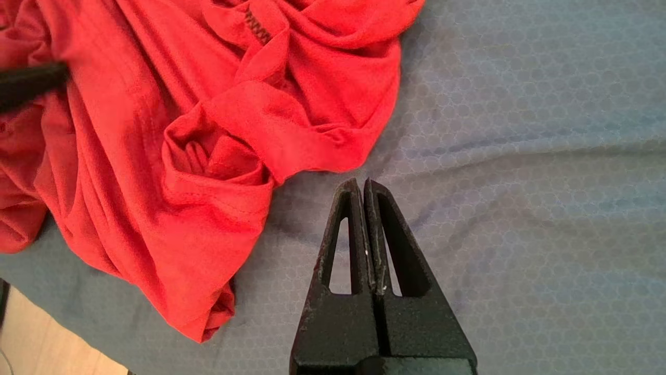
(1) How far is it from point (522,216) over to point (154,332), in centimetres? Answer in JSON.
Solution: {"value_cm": 27.1}
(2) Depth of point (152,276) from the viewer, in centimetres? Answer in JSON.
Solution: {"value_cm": 21.0}
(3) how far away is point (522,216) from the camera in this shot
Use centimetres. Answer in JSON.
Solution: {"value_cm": 18.9}
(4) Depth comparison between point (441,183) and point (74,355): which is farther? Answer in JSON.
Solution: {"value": "point (74,355)"}
